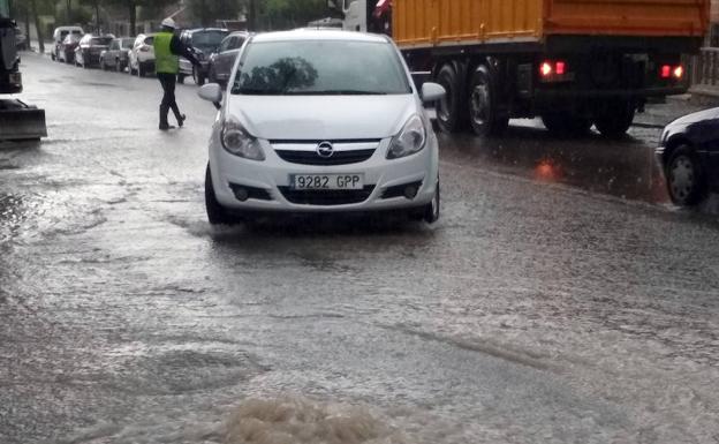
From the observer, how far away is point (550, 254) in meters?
8.50

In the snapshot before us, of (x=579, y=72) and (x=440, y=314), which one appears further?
(x=579, y=72)

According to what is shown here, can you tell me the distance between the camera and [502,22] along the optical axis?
1820 cm

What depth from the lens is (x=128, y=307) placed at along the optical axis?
6.88 metres

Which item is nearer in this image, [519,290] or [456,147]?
[519,290]

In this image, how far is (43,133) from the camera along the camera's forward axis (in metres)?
17.6

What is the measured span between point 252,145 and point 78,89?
1046 inches

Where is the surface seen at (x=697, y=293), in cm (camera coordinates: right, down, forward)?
(208, 44, 720)

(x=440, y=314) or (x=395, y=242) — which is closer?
(x=440, y=314)

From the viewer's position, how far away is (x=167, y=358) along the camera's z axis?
578cm

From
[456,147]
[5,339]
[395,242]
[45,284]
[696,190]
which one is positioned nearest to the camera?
[5,339]

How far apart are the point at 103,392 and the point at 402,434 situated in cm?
148

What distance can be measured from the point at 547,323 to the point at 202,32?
36.2 metres

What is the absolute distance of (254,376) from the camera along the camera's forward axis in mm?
5434

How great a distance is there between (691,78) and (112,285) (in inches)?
818

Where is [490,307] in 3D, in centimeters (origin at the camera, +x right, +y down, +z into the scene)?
(76, 49, 679)

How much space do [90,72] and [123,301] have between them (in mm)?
46375

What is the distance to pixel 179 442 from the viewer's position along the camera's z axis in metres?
4.55

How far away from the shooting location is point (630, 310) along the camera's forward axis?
6.74 metres

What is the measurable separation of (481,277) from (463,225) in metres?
2.10

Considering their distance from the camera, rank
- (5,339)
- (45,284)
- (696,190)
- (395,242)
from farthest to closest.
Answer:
(696,190) > (395,242) > (45,284) > (5,339)

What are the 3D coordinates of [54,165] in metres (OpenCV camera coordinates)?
(-3.73, -0.69, 14.34)

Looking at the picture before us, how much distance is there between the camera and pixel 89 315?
22.0 ft
